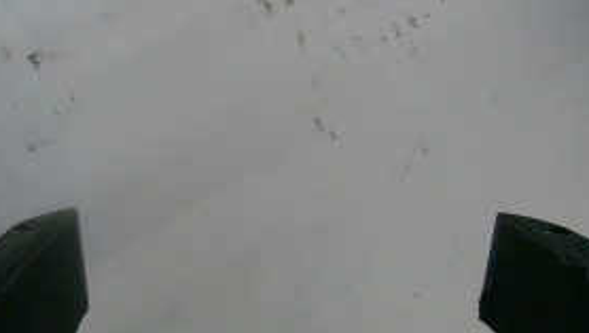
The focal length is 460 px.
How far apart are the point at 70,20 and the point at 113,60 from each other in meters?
0.027

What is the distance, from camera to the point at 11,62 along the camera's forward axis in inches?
8.19

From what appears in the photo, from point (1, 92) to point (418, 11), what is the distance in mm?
219

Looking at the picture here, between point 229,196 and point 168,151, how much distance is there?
0.126 ft

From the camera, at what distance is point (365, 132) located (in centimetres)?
25.5

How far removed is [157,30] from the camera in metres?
0.227

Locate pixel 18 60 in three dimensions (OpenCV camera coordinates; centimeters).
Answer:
(-13.2, -5.1, 20.9)

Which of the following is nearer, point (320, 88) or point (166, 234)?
point (166, 234)

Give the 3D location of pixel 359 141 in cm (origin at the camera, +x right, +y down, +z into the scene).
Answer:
(3.3, -1.3, 25.4)

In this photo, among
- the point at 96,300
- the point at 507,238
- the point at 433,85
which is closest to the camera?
the point at 507,238

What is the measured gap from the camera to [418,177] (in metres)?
0.262

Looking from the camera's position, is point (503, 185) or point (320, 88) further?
point (503, 185)

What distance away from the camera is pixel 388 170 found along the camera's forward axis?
25.7 cm

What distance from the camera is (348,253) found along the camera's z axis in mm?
250

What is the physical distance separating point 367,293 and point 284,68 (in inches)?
5.03

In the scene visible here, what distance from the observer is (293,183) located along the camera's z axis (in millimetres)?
243

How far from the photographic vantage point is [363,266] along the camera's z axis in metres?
0.252

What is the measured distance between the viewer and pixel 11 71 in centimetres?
20.8

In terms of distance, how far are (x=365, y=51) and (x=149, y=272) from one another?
16.1cm

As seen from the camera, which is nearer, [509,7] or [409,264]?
[409,264]

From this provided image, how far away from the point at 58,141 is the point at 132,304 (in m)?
0.088

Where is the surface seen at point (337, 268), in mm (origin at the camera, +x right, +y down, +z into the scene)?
(22, 55, 248)

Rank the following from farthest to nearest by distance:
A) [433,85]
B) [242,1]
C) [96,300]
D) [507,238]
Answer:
1. [433,85]
2. [242,1]
3. [96,300]
4. [507,238]
